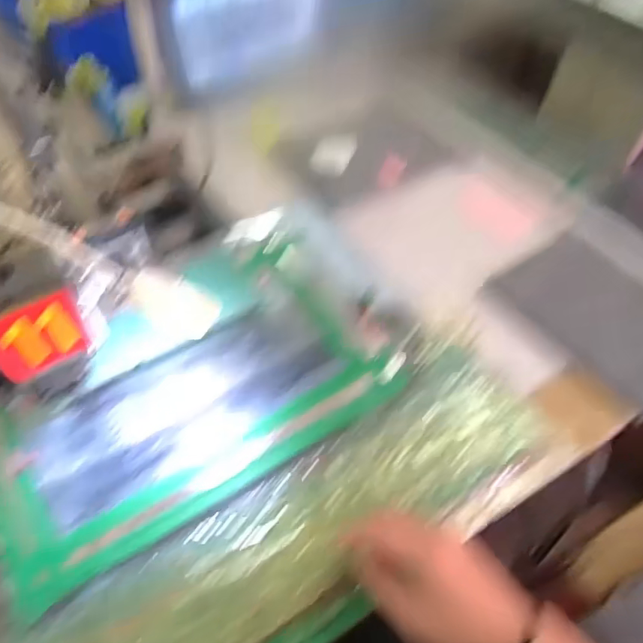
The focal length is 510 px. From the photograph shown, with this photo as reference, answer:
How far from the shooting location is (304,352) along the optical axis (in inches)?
22.92

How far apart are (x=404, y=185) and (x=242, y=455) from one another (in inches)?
17.20

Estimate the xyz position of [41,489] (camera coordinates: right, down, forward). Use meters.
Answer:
(-0.283, 0.170, 0.484)

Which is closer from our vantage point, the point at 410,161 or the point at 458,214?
the point at 458,214

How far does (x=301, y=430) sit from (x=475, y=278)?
0.977 ft

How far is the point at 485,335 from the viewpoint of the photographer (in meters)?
0.632

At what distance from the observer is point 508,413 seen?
54.1cm

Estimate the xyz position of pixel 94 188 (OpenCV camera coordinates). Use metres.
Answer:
(-0.279, -0.161, 0.621)

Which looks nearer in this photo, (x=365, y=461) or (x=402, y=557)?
(x=402, y=557)

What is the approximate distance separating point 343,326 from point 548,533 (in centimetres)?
79.8

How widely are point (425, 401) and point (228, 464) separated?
0.217m

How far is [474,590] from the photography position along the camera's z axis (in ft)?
1.239

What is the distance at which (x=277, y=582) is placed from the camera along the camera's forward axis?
0.450 m

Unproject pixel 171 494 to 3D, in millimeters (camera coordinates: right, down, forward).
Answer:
(-153, 177, 500)

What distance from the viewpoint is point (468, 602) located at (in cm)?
37.2

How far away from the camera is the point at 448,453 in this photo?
1.686 ft

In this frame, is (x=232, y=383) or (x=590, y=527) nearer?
(x=232, y=383)

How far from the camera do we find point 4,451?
19.56 inches

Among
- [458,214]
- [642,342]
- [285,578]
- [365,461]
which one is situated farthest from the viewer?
[458,214]

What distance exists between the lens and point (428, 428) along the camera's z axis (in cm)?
53.0

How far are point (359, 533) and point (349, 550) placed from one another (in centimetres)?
1.8

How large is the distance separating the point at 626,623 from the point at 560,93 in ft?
3.919

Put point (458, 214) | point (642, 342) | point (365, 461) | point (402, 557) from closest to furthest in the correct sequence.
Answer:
point (402, 557) < point (365, 461) < point (642, 342) < point (458, 214)
